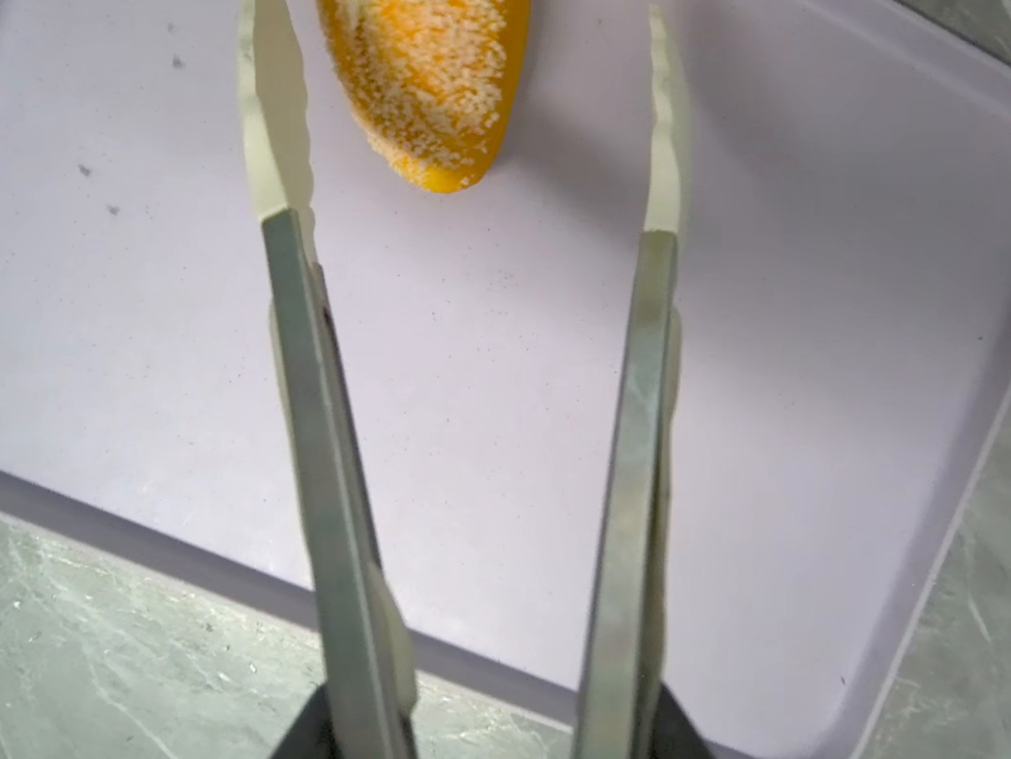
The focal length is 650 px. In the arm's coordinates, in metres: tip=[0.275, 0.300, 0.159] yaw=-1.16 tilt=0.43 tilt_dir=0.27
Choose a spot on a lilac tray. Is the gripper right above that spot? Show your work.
Lilac tray: pixel (55, 348)
Going straight down, the gripper lands at: (453, 471)
Error right in the image: about -0.136 m
Error up in the image: about 0.043 m
Image right, in the arm's axes = (cos(yaw), sin(yaw)) = (cos(-1.16), sin(-1.16)) = (0.399, -0.917)
Image up, in the arm's axes = (-sin(yaw), cos(yaw)) = (0.917, 0.399)
Move = error right * image right + error up * image up = -0.136 * (0.399, -0.917) + 0.043 * (0.917, 0.399) = (-0.015, 0.142) m
Goal = tip + move = (0.275, 0.300) + (-0.015, 0.142) = (0.260, 0.442) m
Length of the move = sqrt((-0.015)^2 + 0.142^2) = 0.143 m
Lined up (within 0.02 m)? 0.143 >= 0.02, so no
